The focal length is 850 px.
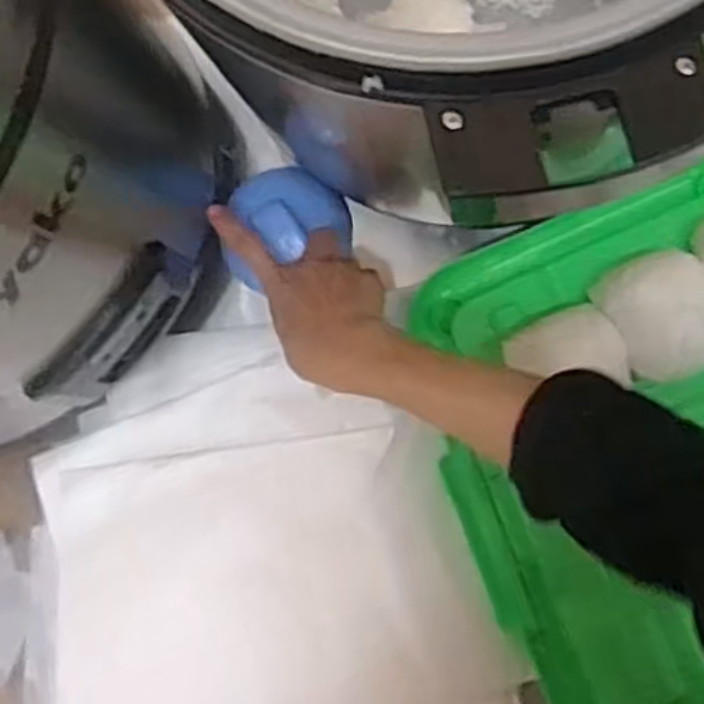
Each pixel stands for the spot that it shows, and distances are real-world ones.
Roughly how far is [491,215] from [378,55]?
7.22 inches

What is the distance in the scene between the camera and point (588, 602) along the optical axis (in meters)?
0.588

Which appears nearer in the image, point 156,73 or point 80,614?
point 156,73

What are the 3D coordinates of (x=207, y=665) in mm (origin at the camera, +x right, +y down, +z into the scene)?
(-88, 199, 651)

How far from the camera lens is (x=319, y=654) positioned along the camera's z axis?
25.06 inches

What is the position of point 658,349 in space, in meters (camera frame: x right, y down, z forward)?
(0.210, -0.003, 0.569)

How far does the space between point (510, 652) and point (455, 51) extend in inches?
16.07

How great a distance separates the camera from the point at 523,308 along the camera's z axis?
0.624m

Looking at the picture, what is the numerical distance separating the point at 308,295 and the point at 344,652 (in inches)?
9.68

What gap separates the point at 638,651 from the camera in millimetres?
577

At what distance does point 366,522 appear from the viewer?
630 mm

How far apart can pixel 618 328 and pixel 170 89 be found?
346mm

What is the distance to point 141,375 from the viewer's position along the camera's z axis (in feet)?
2.218

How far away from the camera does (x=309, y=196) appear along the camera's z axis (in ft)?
2.021

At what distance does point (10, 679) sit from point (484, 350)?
0.375 metres

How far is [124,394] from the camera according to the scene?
2.206ft

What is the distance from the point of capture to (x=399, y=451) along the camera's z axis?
604 millimetres

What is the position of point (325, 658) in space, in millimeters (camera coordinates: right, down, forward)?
(-11, 195, 635)

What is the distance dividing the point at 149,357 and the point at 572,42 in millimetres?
442
